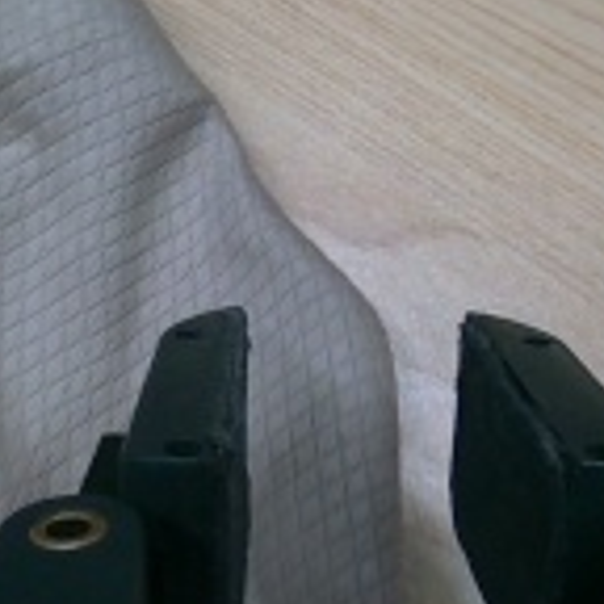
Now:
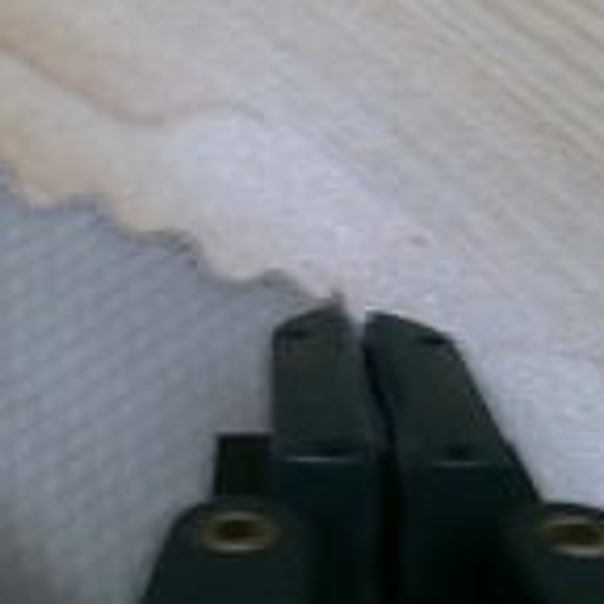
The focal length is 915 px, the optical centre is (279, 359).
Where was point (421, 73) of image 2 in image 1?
out of view
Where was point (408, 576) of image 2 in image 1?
moved
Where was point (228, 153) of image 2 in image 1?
[451, 267]
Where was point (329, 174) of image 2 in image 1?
[544, 283]
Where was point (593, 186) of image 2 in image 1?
out of view
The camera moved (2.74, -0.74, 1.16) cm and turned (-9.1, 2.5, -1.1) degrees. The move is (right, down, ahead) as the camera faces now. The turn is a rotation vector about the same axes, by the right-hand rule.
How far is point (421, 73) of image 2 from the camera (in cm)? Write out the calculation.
Same point in image 1: out of view, so can't triangulate
Estimated depth ~ 12.9 cm
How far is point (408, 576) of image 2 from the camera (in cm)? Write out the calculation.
Same point in image 1: it moved, so can't triangulate
Estimated depth ~ 7.8 cm
